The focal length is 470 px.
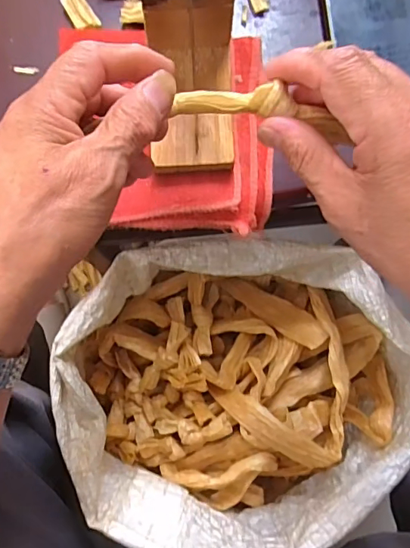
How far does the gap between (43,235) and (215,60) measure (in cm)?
22.0

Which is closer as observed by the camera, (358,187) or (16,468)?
(358,187)

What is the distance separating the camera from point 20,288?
0.675ft

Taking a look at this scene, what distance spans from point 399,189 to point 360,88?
0.154ft

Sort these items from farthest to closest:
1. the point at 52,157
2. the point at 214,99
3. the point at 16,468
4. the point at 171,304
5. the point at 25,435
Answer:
the point at 171,304, the point at 25,435, the point at 16,468, the point at 214,99, the point at 52,157

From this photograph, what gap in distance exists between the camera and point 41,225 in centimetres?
20.5

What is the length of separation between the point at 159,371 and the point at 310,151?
29.1 centimetres

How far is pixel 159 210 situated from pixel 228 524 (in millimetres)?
289

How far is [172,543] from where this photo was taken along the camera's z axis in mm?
367

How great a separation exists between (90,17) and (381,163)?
0.926 feet

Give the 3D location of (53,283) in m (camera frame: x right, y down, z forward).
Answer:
(-0.071, 0.005, 0.219)

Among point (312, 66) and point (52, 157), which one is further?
point (312, 66)

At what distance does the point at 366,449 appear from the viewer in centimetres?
46.5

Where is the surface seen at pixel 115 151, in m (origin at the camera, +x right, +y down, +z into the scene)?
(-0.041, -0.056, 0.222)

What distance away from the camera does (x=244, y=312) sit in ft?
1.685

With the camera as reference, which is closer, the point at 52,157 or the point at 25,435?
the point at 52,157

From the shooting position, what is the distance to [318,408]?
1.533 feet

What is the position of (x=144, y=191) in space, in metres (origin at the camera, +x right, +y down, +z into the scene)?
(-0.045, -0.060, 0.358)

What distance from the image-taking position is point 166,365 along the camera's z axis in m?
0.462

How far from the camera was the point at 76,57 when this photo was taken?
229 mm

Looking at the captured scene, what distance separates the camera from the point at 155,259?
0.416 meters

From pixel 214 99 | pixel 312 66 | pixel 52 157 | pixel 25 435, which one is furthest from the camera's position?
pixel 25 435

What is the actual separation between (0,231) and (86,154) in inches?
1.99
